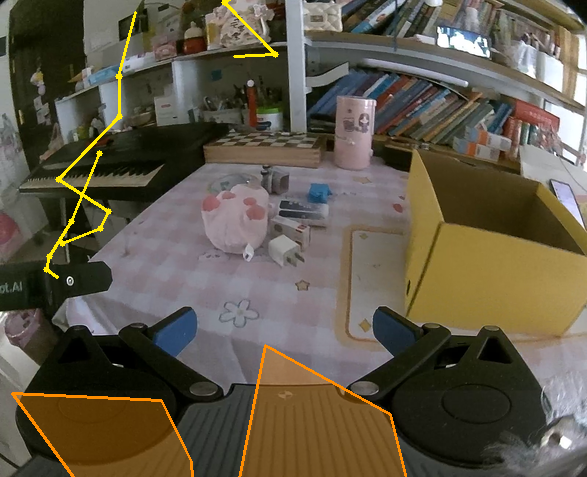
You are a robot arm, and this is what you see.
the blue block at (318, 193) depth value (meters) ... 0.441
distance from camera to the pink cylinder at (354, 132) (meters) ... 0.534
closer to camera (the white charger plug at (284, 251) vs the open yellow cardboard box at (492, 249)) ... open yellow cardboard box
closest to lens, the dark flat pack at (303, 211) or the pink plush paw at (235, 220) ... pink plush paw
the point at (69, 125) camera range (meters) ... 0.979
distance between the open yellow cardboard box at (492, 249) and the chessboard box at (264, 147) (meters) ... 0.517
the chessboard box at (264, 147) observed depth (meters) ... 0.594
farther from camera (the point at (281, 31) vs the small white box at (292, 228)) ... point at (281, 31)
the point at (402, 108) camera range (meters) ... 0.654
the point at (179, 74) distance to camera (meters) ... 0.738
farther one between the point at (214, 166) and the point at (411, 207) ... point at (214, 166)
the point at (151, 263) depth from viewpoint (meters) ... 0.341
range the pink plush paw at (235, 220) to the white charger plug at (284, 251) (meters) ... 0.068
